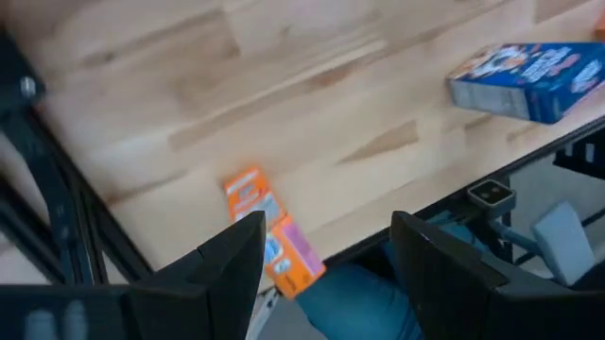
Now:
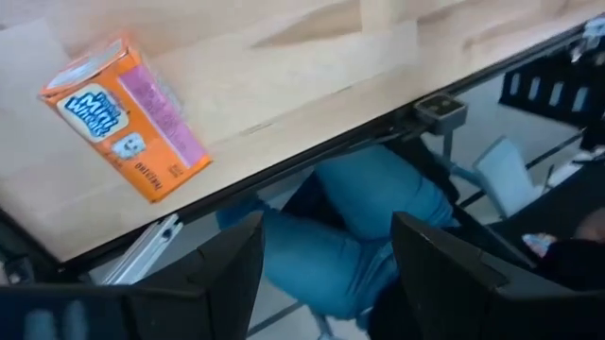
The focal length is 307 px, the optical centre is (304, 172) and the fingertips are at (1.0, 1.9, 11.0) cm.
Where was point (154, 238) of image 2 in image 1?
[262, 307]
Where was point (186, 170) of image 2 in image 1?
[312, 278]
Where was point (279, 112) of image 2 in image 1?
[356, 206]
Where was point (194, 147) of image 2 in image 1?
[316, 262]
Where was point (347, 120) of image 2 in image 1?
[410, 206]
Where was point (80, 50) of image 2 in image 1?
[226, 182]
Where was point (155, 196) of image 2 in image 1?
[292, 294]
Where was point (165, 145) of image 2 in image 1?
[302, 264]
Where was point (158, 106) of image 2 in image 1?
[300, 240]
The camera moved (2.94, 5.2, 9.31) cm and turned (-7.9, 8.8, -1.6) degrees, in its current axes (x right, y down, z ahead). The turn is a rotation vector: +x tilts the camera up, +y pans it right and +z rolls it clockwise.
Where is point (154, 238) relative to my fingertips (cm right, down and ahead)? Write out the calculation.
In image 1: (262, 307)
Lens distortion: small
With the camera's turn undone = (262, 307) rotated by (7.9, -8.8, 1.6) degrees = (213, 261)
Parallax in x = 213 - 154 = 59 px
Pixels from centre = 213 - 304 = -91 px
Depth = (focal length * move right - pixels from centre * move ahead) / parallax = (307 * 2.94 - (-91) * 9.31) / 59 = (902.58 - (-847.21)) / 59 = 1749.79 / 59 = 29.7 cm
Right of the camera = (x - centre x) * depth / focal length = (154 - 304) * 29.7 / 307 = -14.5 cm
Down from the camera = (y - centre y) * depth / focal length = (238 - 172) * 29.7 / 307 = 6.4 cm
Offset = (right, down, depth) - fingertips = (-14.5, 6.4, 29.7) - (1.0, 1.9, 11.0) = (-15.5, 4.5, 18.7) cm
Between the fingers? no
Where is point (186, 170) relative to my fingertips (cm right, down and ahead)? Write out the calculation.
In image 1: (312, 278)
Lens distortion: small
With the camera's turn undone = (312, 278) rotated by (7.9, -8.8, 1.6) degrees = (263, 233)
Parallax in x = 263 - 186 = 77 px
Pixels from centre = 263 - 304 = -41 px
Depth = (focal length * move right - pixels from centre * move ahead) / parallax = (307 * 2.94 - (-41) * 9.31) / 77 = (902.58 - (-381.71)) / 77 = 1284.29 / 77 = 16.7 cm
Right of the camera = (x - centre x) * depth / focal length = (186 - 304) * 16.7 / 307 = -6.4 cm
Down from the camera = (y - centre y) * depth / focal length = (170 - 172) * 16.7 / 307 = -0.1 cm
Offset = (right, down, depth) - fingertips = (-6.4, -0.1, 16.7) - (1.0, 1.9, 11.0) = (-7.4, -2.0, 5.7) cm
Between the fingers? no
